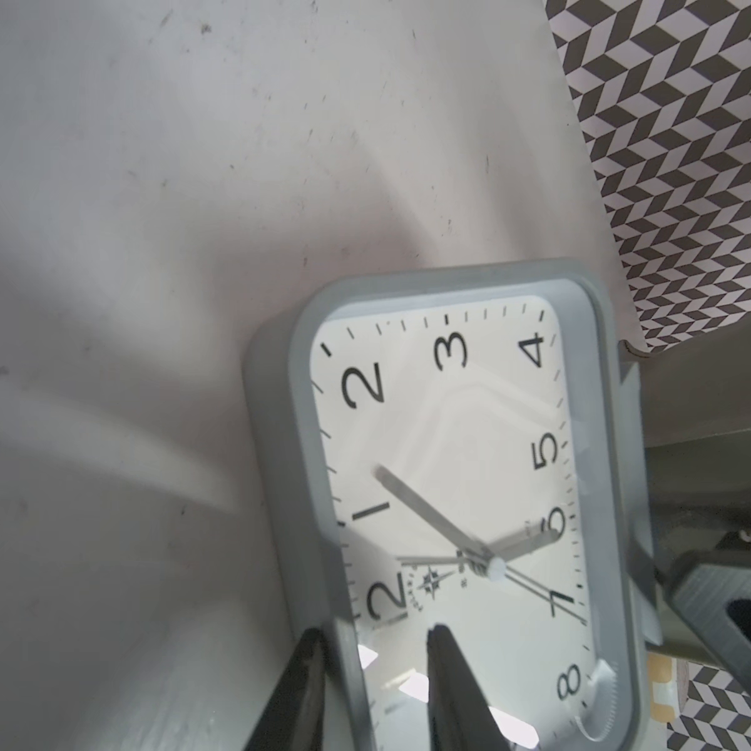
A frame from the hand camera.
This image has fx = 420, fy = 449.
What about the alarm clock, within 0.03 m of the jaw tips? Answer yes or no. -> No
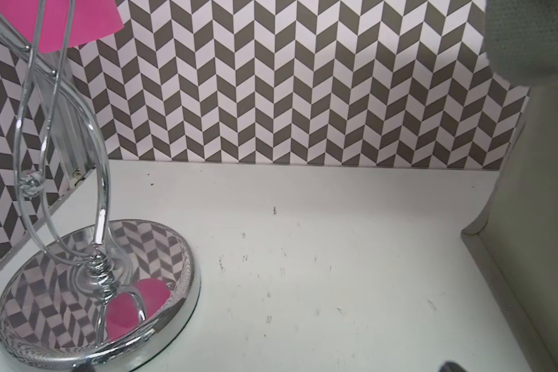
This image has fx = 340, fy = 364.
What about the chrome stand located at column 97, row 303, within 0.41 m of the jaw tips? Answer yes or no. -> Yes
